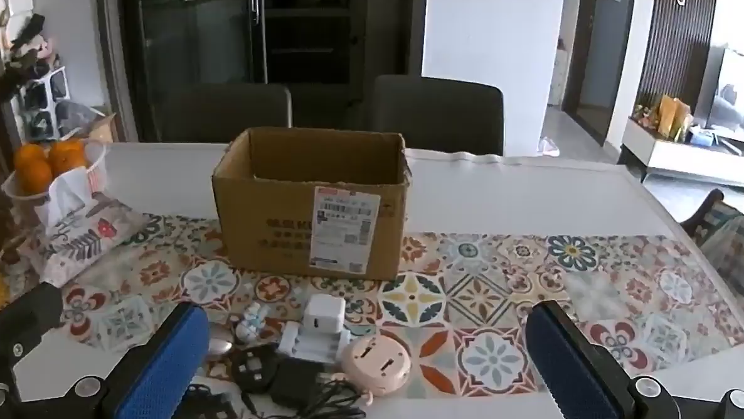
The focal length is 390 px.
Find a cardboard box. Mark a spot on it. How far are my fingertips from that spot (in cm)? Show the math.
Where the fingertips would meet: pixel (369, 300), depth ≈ 12.9 cm
Cardboard box: pixel (303, 201), depth ≈ 44.3 cm
Ahead = object depth − fingertip depth = 44.3 − 12.9 = 31.4 cm
Right of the fingertips ≈ -7.4 cm
Down from the fingertips ≈ -2.7 cm
Total distance = √(ahead² + right² + down²) = √(31.4² + (-7.4)² + (-2.7)²) = 32.4 cm
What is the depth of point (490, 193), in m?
0.721
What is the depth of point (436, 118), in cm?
100.7
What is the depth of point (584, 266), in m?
0.537
